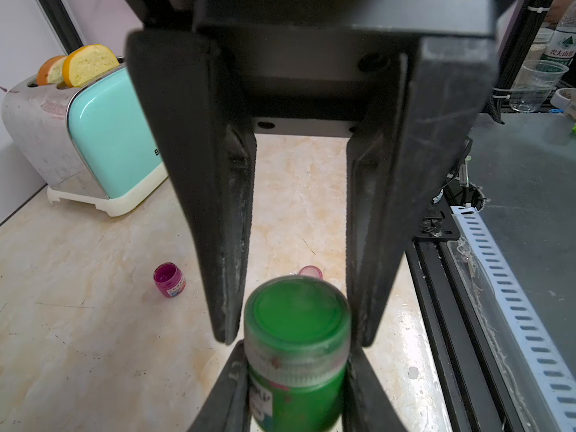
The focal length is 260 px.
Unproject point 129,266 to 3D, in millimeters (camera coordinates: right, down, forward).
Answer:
(-240, 71, 401)

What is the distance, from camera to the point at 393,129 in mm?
65

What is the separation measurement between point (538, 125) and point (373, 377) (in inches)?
31.88

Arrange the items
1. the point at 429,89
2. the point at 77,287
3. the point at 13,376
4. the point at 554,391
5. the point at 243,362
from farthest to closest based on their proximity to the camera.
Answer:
the point at 77,287 > the point at 13,376 > the point at 554,391 > the point at 243,362 > the point at 429,89

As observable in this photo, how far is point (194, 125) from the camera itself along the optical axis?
6.3 centimetres

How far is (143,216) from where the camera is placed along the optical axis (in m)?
0.474

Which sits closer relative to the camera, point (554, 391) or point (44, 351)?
point (554, 391)

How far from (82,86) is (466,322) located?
0.609 m

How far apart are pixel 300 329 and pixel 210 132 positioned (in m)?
0.054

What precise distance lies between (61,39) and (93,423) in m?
0.766

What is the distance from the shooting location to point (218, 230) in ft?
0.235

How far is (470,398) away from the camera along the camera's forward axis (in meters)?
0.263

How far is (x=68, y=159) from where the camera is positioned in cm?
41.3

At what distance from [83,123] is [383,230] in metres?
0.465

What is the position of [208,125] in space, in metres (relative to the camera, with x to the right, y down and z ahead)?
(-0.019, -0.021, 0.062)

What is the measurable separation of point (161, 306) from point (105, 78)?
34.2cm

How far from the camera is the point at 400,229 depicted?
7.0cm

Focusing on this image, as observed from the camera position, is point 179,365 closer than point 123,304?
Yes

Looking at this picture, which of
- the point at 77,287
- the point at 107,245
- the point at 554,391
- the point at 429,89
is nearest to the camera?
the point at 429,89

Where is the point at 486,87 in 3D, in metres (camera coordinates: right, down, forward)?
(0.045, -0.027, 0.057)

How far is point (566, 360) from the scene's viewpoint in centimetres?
27.6

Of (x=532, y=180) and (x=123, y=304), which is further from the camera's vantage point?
(x=532, y=180)

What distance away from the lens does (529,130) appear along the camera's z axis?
1.919 feet
